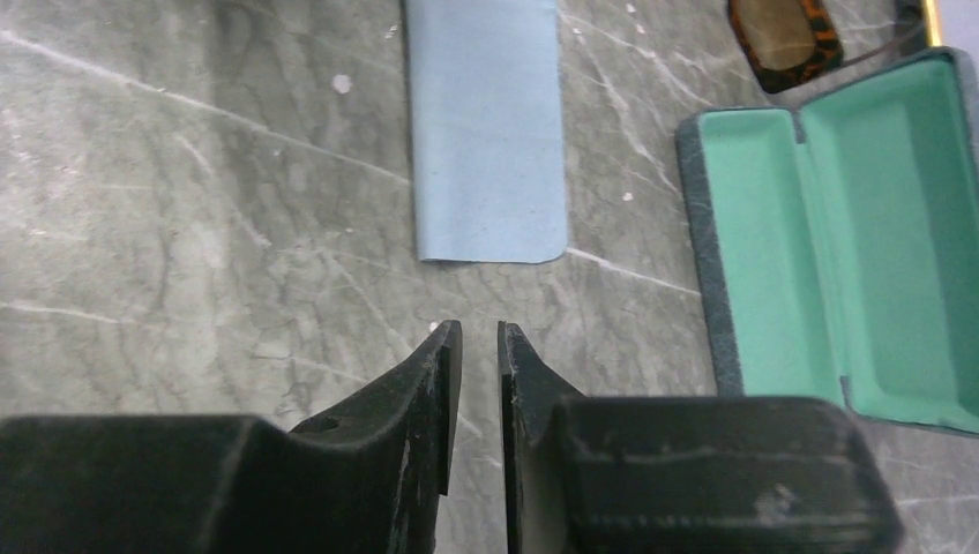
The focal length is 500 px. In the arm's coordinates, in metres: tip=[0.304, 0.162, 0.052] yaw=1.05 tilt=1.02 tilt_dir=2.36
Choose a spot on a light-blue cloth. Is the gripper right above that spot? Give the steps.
Light-blue cloth: pixel (487, 141)
Going straight down, the gripper lands at: (437, 334)
Gap right in the picture ~ 0.018 m
Gap up in the picture ~ 0.079 m
Picture right, in the arm's axes = (cos(yaw), sin(yaw)) = (cos(1.05), sin(1.05)) = (0.498, 0.867)
Picture up, in the arm's axes = (-sin(yaw), cos(yaw)) = (-0.867, 0.498)
Move = gap right * picture right + gap up * picture up = 0.018 * (0.498, 0.867) + 0.079 * (-0.867, 0.498) = (-0.060, 0.055) m
New position = tip + move = (0.304, 0.162) + (-0.060, 0.055) = (0.244, 0.217) m
Distance to move = sqrt((-0.060)**2 + 0.055**2) = 0.081 m
Lined up (within 0.02 m)? 0.081 >= 0.02, so no
